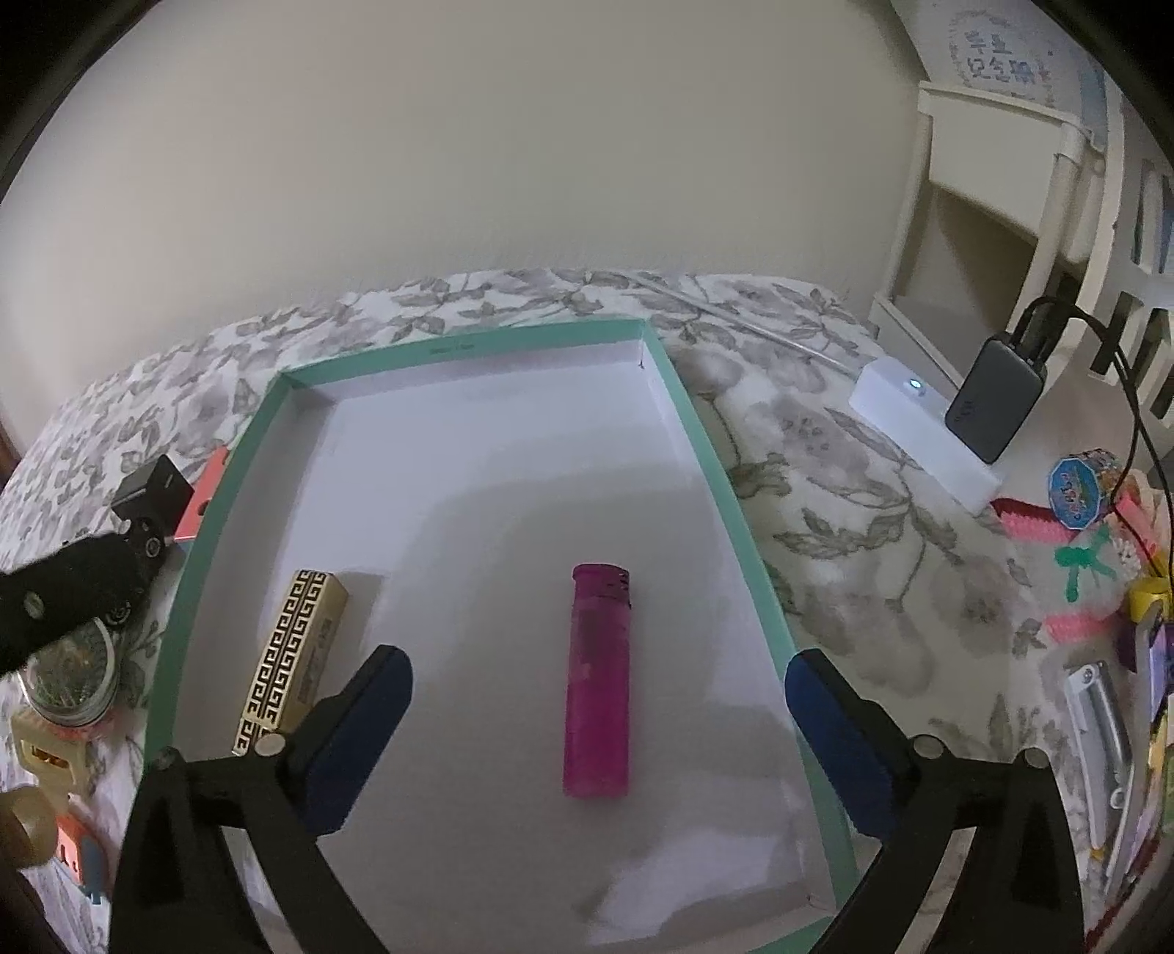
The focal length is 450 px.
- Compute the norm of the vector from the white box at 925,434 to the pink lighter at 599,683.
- 9 inches
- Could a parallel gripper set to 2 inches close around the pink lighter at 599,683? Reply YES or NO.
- YES
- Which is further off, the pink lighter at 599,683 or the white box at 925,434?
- the white box
